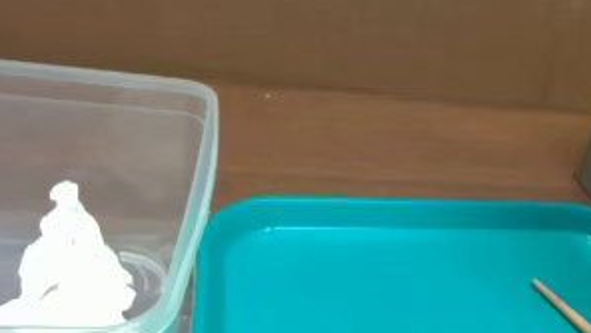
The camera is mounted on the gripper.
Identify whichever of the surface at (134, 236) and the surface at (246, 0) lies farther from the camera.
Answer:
The surface at (246, 0).
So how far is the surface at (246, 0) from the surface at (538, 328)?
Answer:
Roughly 375 millimeters.
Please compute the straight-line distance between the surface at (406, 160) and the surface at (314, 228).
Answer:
Roughly 131 millimeters.
